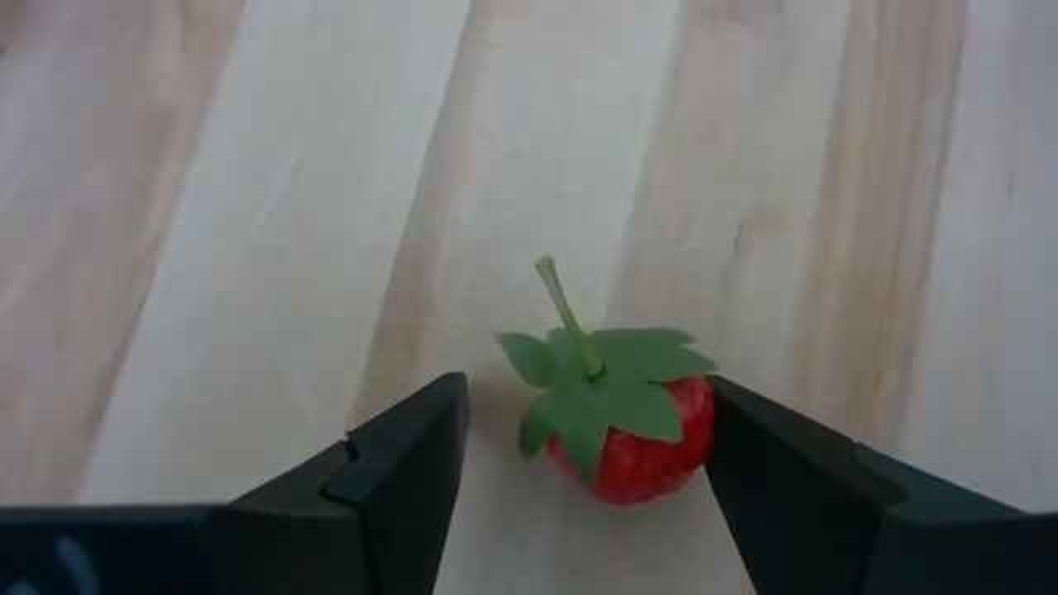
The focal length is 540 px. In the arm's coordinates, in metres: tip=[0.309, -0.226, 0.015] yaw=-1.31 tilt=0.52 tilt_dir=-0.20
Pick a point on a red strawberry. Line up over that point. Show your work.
Red strawberry: pixel (632, 442)
Where the gripper would land: (583, 397)
Offset right in the image: about 0.003 m
Offset up in the image: about -0.007 m
Image right, in the arm's axes = (cos(yaw), sin(yaw)) = (cos(-1.31), sin(-1.31)) = (0.258, -0.966)
Image up, in the arm's axes = (-sin(yaw), cos(yaw)) = (0.966, 0.258)
Move = offset right * image right + offset up * image up = 0.003 * (0.258, -0.966) + (-0.007) * (0.966, 0.258) = (-0.006, -0.005) m
Goal = tip + move = (0.309, -0.226) + (-0.006, -0.005) = (0.303, -0.231) m
Length of the move = sqrt((-0.006)^2 + (-0.005)^2) = 0.008 m
Lined up to begin with (within 0.02 m)? 0.008 < 0.02, so yes
